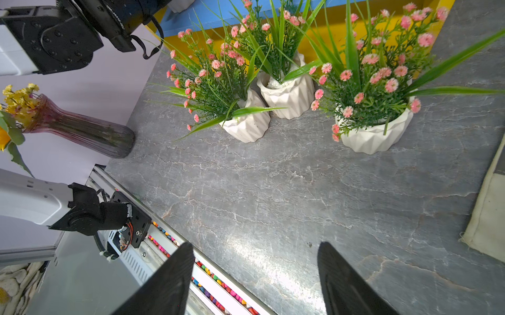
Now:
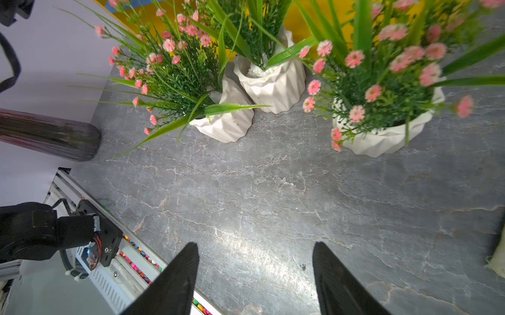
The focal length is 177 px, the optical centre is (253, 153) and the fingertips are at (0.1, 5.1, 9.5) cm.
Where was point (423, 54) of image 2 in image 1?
[391, 72]
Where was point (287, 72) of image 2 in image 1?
[300, 85]
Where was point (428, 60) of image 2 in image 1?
[396, 76]
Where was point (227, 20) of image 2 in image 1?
[259, 48]
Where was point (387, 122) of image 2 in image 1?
[373, 120]
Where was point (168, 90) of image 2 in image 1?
[209, 96]
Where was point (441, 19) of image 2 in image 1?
[408, 50]
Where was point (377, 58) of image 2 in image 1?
[363, 75]
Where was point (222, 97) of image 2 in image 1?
[247, 103]
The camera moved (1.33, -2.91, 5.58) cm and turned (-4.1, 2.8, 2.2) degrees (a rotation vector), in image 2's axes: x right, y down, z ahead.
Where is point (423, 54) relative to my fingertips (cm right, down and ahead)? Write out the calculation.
Match in image 1: (391, 72)
Lens distortion: small
With the camera's turn undone = (391, 72) rotated by (4.1, -2.8, -2.2) degrees = (379, 54)
Parallax in x = 379 - 423 = -44 px
Pixels from centre = 379 - 253 = 126 px
Depth = (focal length · move right - pixels from centre · move ahead) / parallax = (177 · 1.33 - 126 · 5.58) / (-44) = (235.41 - 703.08) / (-44) = -467.67 / (-44) = 10.6 cm
Right of the camera ≈ 10.2 cm
Down from the camera ≈ -5.5 cm
From the fingertips = (right, down, depth) - fingertips = (10.2, -5.5, 10.6) - (0.1, 5.1, 9.5) = (10.1, -10.6, 1.1) cm
Is that point where the fingertips would close? no
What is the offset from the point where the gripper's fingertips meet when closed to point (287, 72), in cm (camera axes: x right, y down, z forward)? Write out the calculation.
Match in image 1: (300, 85)
Lens distortion: small
With the camera's turn undone = (300, 85) rotated by (4.1, -2.8, -2.2) degrees = (289, 69)
Parallax in y = 69 - 72 = -3 px, too small to triangulate
Estimated depth ≈ 22.6 cm
Right of the camera ≈ 4.3 cm
Down from the camera ≈ -9.6 cm
From the fingertips = (right, down, depth) - fingertips = (4.3, -9.6, 22.6) - (0.1, 5.1, 9.5) = (4.2, -14.7, 13.1) cm
Is that point where the fingertips would close? no
